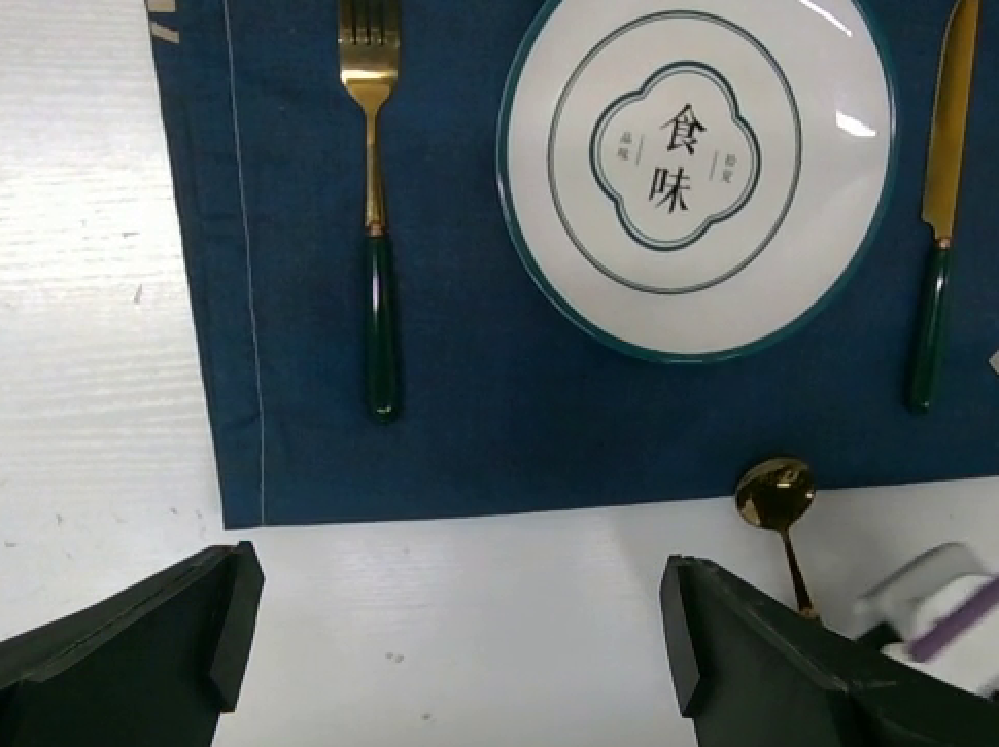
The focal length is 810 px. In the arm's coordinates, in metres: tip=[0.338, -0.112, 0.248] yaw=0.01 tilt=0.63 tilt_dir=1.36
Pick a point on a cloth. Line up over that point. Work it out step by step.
Cloth: pixel (526, 416)
Spot straight below the gripper: (399, 386)
Offset right in the picture ≈ 0.059 m
Offset up in the picture ≈ -0.017 m
Picture right, in the arm's axes = (cos(yaw), sin(yaw)) = (cos(0.01), sin(0.01)) = (1.000, 0.010)
Picture up, in the arm's axes = (-sin(yaw), cos(yaw)) = (-0.010, 1.000)
Move = offset right × picture right + offset up × picture up = 0.059 × (1.000, 0.010) + (-0.017) × (-0.010, 1.000) = (0.059, -0.016) m
Goal = tip + move = (0.338, -0.112) + (0.059, -0.016) = (0.397, -0.128) m
Length of the move = √(0.059² + (-0.016)²) = 0.061 m
Lined up before moving (within 0.02 m)? 0.061 ≥ 0.02, so no
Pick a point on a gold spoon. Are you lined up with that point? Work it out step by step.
Gold spoon: pixel (773, 494)
Spot straight below the gripper: (399, 386)
Offset right in the picture ≈ 0.185 m
Offset up in the picture ≈ -0.058 m
Picture right, in the arm's axes = (cos(yaw), sin(yaw)) = (cos(0.01), sin(0.01)) = (1.000, 0.010)
Picture up, in the arm's axes = (-sin(yaw), cos(yaw)) = (-0.010, 1.000)
Move = offset right × picture right + offset up × picture up = 0.185 × (1.000, 0.010) + (-0.058) × (-0.010, 1.000) = (0.186, -0.056) m
Goal = tip + move = (0.338, -0.112) + (0.186, -0.056) = (0.524, -0.168) m
Length of the move = √(0.186² + (-0.056)²) = 0.194 m
Lined up (within 0.02 m)? 0.194 ≥ 0.02, so no
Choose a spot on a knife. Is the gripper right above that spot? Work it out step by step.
Knife: pixel (962, 31)
Spot straight below the gripper: (399, 386)
Offset right in the picture ≈ 0.255 m
Offset up in the picture ≈ 0.157 m
Picture right, in the arm's axes = (cos(yaw), sin(yaw)) = (cos(0.01), sin(0.01)) = (1.000, 0.010)
Picture up, in the arm's axes = (-sin(yaw), cos(yaw)) = (-0.010, 1.000)
Move = offset right × picture right + offset up × picture up = 0.255 × (1.000, 0.010) + 0.157 × (-0.010, 1.000) = (0.253, 0.160) m
Goal = tip + move = (0.338, -0.112) + (0.253, 0.160) = (0.591, 0.048) m
Length of the move = √(0.253² + 0.160²) = 0.299 m
Lined up (within 0.02 m)? 0.299 ≥ 0.02, so no
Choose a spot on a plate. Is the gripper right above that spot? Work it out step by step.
Plate: pixel (697, 128)
Spot straight below the gripper: (399, 386)
Offset right in the picture ≈ 0.132 m
Offset up in the picture ≈ 0.113 m
Picture right, in the arm's axes = (cos(yaw), sin(yaw)) = (cos(0.01), sin(0.01)) = (1.000, 0.010)
Picture up, in the arm's axes = (-sin(yaw), cos(yaw)) = (-0.010, 1.000)
Move = offset right × picture right + offset up × picture up = 0.132 × (1.000, 0.010) + 0.113 × (-0.010, 1.000) = (0.131, 0.114) m
Goal = tip + move = (0.338, -0.112) + (0.131, 0.114) = (0.469, 0.002) m
Length of the move = √(0.131² + 0.114²) = 0.174 m
Lined up (within 0.02 m)? 0.174 ≥ 0.02, so no
